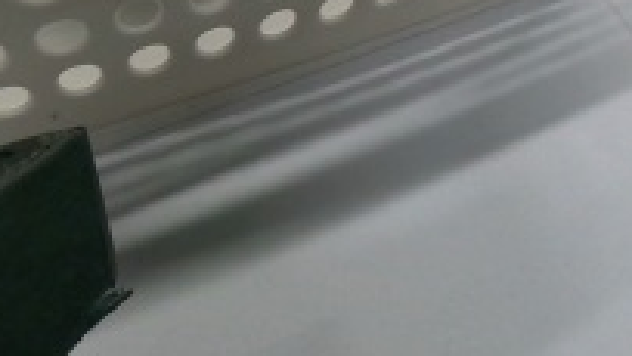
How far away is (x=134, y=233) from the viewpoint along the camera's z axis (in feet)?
0.518

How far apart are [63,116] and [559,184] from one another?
0.120 metres

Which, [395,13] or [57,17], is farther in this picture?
[395,13]

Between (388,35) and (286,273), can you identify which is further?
(388,35)

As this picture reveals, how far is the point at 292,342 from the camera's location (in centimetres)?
14.8

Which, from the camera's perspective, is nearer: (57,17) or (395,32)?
(57,17)

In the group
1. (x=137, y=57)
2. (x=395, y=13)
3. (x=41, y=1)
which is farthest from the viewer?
(x=395, y=13)

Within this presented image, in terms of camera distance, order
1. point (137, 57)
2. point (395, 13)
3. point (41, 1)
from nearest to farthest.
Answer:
1. point (41, 1)
2. point (137, 57)
3. point (395, 13)

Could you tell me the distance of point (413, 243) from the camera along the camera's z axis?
0.525 feet

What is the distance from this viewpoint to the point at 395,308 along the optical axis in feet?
0.502

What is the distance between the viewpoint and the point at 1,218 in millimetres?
72

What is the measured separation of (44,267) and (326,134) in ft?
0.335

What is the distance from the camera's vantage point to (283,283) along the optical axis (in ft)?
0.506

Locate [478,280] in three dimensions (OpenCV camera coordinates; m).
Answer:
(0.039, 0.024, 0.157)

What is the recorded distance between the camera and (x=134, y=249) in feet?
0.513

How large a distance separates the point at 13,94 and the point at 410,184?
0.294 ft

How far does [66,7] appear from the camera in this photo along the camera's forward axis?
0.125 metres

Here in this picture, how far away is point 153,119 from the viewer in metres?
0.170

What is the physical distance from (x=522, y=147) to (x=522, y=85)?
0.020 m

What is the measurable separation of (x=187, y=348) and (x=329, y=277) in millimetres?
35

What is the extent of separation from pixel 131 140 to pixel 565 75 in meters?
0.117

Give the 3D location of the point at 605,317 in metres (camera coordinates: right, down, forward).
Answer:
(0.070, 0.034, 0.154)

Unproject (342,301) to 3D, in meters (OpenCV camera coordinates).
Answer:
(0.006, 0.028, 0.153)
